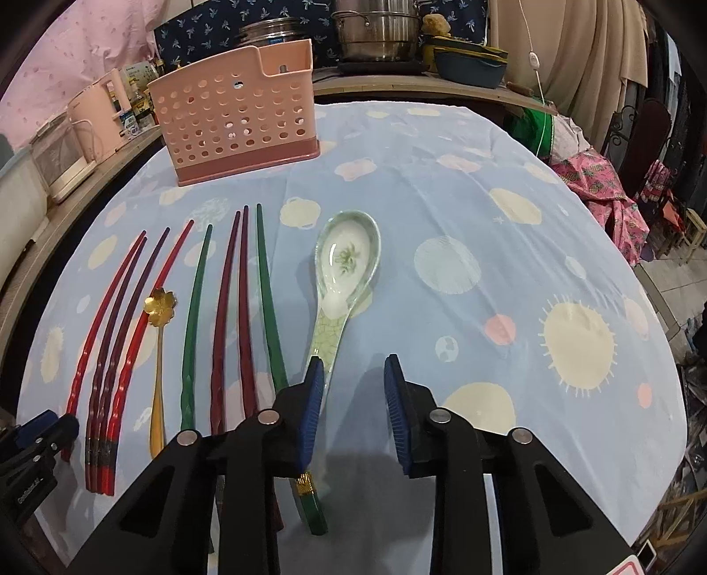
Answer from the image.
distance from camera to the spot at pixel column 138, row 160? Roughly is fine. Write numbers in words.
forty centimetres
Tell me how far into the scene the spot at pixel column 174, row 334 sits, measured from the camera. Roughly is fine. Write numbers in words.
fifteen centimetres
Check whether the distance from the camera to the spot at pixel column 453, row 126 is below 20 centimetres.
no
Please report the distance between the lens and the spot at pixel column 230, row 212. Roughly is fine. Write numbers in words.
twenty-two centimetres
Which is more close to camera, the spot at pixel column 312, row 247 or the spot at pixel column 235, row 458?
the spot at pixel column 235, row 458
